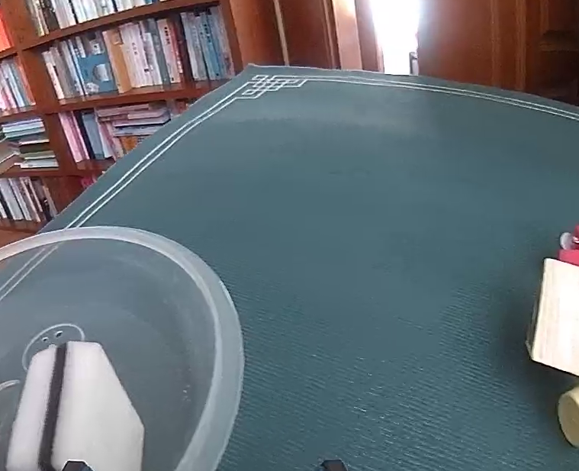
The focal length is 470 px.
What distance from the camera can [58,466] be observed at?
105mm

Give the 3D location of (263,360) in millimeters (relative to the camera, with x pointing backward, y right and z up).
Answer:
(-197, -11, -54)

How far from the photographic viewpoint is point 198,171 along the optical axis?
363 mm

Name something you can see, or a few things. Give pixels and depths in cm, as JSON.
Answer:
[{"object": "teal mat", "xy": [399, 208], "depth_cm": 28.9}, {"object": "pale wooden block", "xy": [567, 318], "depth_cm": 16.8}]

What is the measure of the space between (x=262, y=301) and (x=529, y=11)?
2.196ft

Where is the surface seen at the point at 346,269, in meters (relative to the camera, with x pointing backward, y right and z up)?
(-0.244, 0.030, -0.017)

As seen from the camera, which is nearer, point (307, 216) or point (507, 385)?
point (507, 385)

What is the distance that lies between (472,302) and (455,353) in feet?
0.115

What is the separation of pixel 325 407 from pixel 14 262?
195mm

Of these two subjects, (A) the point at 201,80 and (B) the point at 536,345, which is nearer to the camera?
(B) the point at 536,345

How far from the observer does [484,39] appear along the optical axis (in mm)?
559

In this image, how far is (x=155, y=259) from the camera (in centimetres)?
21.6

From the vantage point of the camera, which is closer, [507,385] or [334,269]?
[507,385]

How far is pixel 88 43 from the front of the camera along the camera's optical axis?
4.168 feet

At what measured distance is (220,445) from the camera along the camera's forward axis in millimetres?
131

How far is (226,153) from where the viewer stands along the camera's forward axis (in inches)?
15.13

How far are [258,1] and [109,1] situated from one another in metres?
0.439

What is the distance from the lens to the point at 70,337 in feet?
0.712
